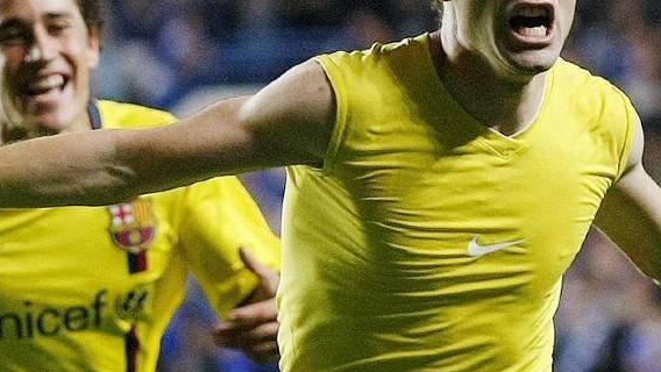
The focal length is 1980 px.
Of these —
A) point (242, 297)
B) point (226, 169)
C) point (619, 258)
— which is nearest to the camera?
point (226, 169)

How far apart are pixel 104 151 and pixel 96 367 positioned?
4.66ft

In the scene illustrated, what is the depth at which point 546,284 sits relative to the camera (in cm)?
430

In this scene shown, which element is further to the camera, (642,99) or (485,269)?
(642,99)

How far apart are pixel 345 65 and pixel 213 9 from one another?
14.8 meters

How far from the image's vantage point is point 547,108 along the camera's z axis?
4301 millimetres

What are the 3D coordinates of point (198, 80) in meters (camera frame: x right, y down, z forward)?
(-1.21, -0.97, 18.14)

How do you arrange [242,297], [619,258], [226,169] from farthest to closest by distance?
[619,258]
[242,297]
[226,169]

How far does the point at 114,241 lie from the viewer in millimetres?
5221

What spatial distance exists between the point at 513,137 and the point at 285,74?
503 millimetres

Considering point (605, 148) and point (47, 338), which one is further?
point (47, 338)

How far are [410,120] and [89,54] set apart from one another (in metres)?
1.58

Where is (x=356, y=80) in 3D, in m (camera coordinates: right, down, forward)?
(0.05, -0.22, 4.11)

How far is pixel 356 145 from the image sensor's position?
4.10m

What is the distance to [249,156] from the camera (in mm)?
4000

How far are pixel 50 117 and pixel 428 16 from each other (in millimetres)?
12745

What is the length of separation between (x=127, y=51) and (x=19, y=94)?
13.1 meters

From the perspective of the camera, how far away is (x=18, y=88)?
530 cm

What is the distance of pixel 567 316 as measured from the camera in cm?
1501

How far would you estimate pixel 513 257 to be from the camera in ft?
13.9

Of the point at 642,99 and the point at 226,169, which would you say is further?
the point at 642,99

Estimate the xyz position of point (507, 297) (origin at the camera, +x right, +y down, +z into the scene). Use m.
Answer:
(0.38, 0.24, 4.26)

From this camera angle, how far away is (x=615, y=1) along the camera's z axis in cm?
1773
